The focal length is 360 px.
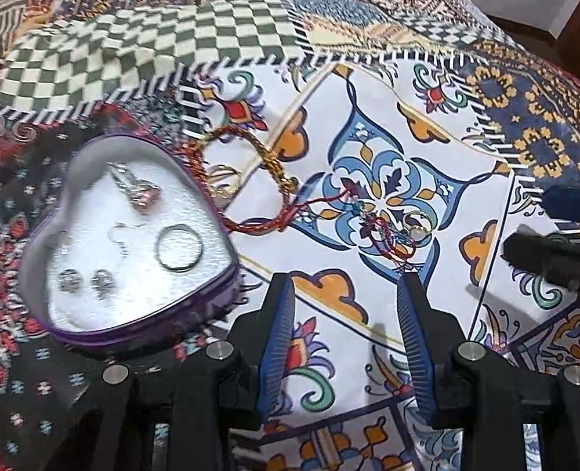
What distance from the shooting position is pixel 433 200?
0.20 metres

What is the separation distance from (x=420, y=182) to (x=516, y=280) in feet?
0.27

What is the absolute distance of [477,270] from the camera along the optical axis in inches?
6.87

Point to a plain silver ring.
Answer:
(179, 248)

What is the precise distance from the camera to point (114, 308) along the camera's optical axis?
13.1cm

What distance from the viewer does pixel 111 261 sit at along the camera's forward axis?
0.468 ft

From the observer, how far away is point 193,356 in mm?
81

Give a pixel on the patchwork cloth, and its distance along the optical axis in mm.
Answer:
(403, 98), 217 mm

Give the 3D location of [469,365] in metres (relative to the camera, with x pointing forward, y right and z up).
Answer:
(0.070, 0.039, -0.031)

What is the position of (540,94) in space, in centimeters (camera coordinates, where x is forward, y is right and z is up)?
(20.9, 19.1, 10.6)

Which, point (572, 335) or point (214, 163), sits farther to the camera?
point (214, 163)

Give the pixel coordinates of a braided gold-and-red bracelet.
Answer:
(253, 162)

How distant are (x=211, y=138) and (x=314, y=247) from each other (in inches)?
3.47

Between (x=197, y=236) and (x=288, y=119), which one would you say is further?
(x=288, y=119)

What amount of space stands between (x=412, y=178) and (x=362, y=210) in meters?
0.04

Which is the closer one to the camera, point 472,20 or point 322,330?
point 322,330

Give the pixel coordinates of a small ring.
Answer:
(417, 229)

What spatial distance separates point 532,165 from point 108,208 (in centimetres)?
25.2

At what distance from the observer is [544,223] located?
172 mm

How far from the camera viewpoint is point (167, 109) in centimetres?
20.4

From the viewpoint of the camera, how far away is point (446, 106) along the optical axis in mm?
219
